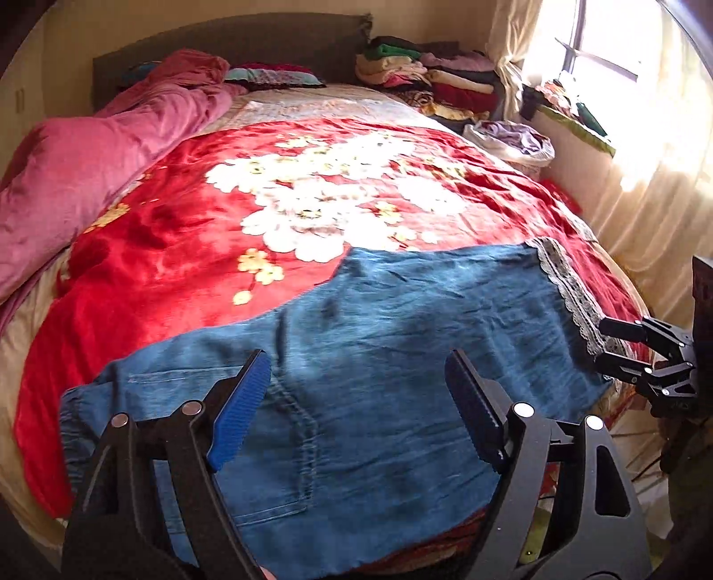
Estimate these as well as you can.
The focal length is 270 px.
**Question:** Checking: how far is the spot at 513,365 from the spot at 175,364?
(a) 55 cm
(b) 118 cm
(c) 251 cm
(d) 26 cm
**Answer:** (d)

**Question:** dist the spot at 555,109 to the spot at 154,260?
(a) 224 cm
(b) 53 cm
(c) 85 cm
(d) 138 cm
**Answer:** (a)

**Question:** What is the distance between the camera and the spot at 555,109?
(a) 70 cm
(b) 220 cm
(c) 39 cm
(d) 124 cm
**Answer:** (d)

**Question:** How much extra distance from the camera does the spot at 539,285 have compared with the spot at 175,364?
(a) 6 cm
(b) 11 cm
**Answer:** (b)

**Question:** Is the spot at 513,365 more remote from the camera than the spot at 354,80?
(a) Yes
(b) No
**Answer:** (b)

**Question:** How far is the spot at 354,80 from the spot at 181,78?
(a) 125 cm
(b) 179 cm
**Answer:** (a)

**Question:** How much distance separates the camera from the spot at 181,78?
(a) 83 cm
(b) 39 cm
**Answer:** (a)

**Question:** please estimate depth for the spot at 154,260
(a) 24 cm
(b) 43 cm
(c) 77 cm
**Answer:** (a)

